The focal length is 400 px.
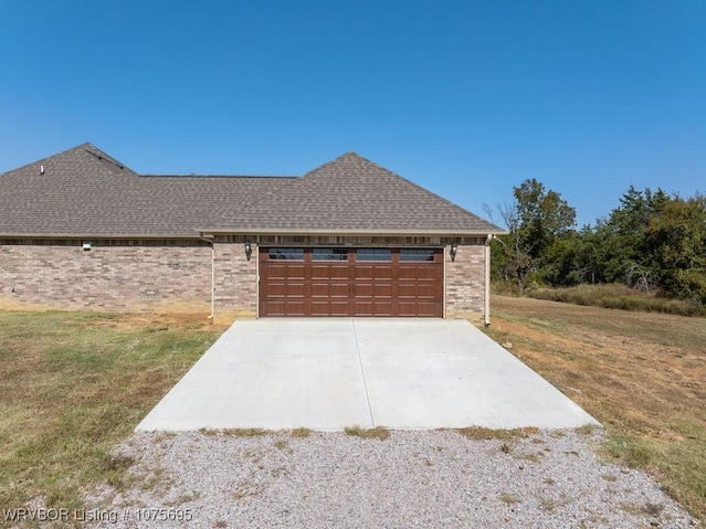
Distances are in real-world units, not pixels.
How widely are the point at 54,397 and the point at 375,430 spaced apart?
4914 millimetres

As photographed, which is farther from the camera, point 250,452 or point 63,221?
point 63,221

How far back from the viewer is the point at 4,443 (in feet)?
15.2

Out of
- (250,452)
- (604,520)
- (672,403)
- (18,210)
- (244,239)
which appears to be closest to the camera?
(604,520)

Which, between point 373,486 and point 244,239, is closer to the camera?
point 373,486

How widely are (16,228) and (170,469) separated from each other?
1369 centimetres

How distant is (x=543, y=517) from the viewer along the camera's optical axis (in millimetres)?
3504

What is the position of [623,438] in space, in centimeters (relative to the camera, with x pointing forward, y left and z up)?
(502, -339, -218)

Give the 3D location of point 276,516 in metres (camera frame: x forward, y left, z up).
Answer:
(3.43, 0.66, -2.16)

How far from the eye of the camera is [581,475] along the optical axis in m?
4.18

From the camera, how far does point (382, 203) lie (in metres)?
12.8

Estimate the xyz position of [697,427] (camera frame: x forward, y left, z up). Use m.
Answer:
(5.57, -4.78, -2.27)

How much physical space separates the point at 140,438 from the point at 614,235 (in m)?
39.4

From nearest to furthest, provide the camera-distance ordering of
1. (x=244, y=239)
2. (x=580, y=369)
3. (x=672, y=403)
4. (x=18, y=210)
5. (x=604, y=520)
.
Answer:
(x=604, y=520) → (x=672, y=403) → (x=580, y=369) → (x=244, y=239) → (x=18, y=210)

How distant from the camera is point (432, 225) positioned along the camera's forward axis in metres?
12.1

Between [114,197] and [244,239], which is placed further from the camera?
[114,197]

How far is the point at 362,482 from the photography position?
3.98m

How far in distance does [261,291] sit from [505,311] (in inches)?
454

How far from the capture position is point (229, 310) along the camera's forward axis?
1196cm

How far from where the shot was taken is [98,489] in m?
3.79

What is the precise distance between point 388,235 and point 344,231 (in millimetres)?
1338

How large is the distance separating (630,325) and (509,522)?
601 inches

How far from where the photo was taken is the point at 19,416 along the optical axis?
5.35 metres
